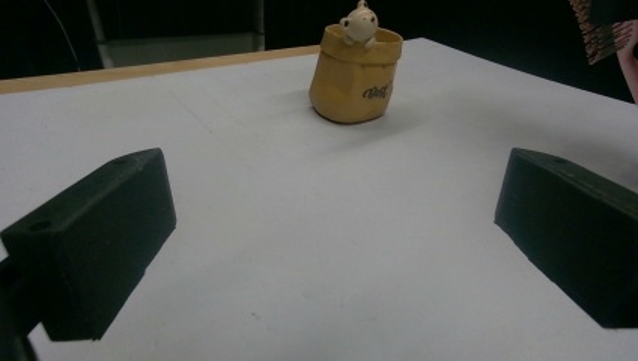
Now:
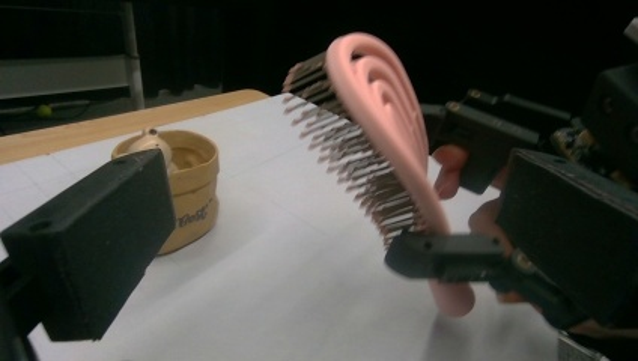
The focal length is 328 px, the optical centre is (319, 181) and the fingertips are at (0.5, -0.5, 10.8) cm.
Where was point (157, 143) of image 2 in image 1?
[369, 12]
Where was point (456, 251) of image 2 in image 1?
out of view
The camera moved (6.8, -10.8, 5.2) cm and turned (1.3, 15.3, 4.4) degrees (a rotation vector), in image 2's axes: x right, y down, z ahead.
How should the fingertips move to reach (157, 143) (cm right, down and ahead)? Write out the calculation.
Same point in image 1: (369, 12)
Lens distortion: small
Without the rotation = (369, 12) rotated by (-1.3, -15.3, -4.4) degrees = (268, 21)
Parallax in y = 21 - 143 = -122 px
Pixels from centre = 21 - 181 = -160 px
Depth = (focal length · move down - pixels from centre · move ahead) / parallax = (328 · (-10.8) - (-160) · 5.2) / (-122) = (-3542.4 - (-832)) / (-122) = -2710.4 / (-122) = 22.2 cm
Right of the camera = (x - centre x) · depth / focal length = (157 - 319) · 22.2 / 328 = -11.0 cm
Down from the camera = (y - centre y) · depth / focal length = (143 - 181) · 22.2 / 328 = -2.6 cm
From the fingertips = (right, down, depth) - fingertips = (-11.0, -2.6, 22.2) - (0.5, -0.5, 10.8) = (-11.5, -2.1, 11.4) cm
Is that point where the fingertips would close? no
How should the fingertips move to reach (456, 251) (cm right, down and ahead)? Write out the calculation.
Same point in image 1: out of view, so can't triangulate
Depth ≈ 12.0 cm
Right of the camera = (x - centre x) · depth / focal length = (456 - 319) · 12.0 / 328 = 5.0 cm
Down from the camera = (y - centre y) · depth / focal length = (251 - 181) · 12.0 / 328 = 2.6 cm
From the fingertips = (right, down, depth) - fingertips = (5.0, 2.6, 12.0) - (0.5, -0.5, 10.8) = (4.5, 3.1, 1.2) cm
Is that point where the fingertips would close? no
